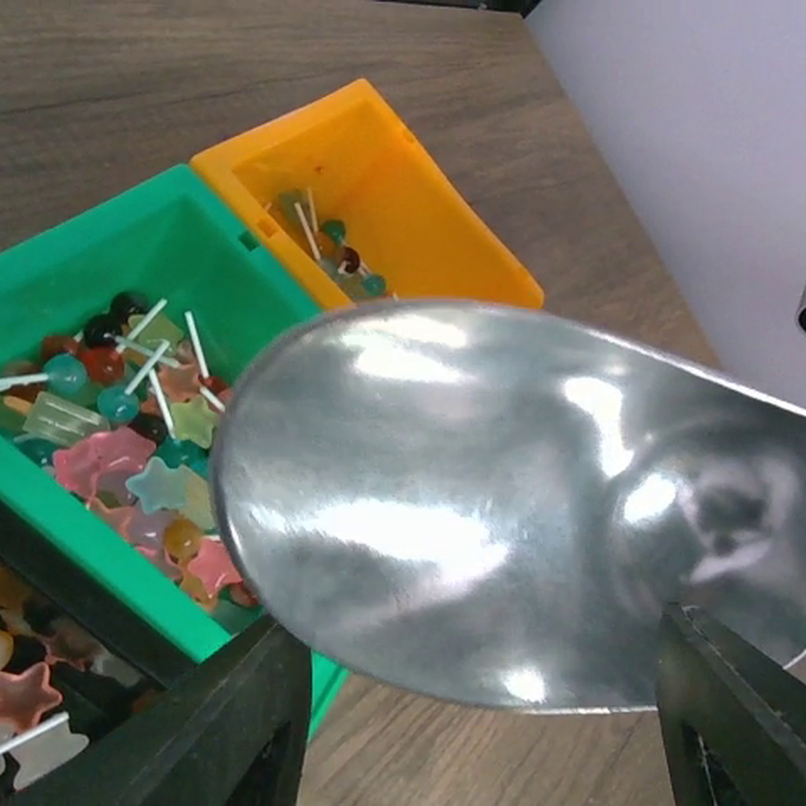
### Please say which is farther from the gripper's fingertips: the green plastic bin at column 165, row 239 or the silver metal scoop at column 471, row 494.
The green plastic bin.

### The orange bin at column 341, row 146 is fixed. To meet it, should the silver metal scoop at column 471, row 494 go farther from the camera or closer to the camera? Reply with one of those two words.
Farther.

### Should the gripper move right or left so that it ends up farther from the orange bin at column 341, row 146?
Right.

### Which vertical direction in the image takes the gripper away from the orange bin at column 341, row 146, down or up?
Down.

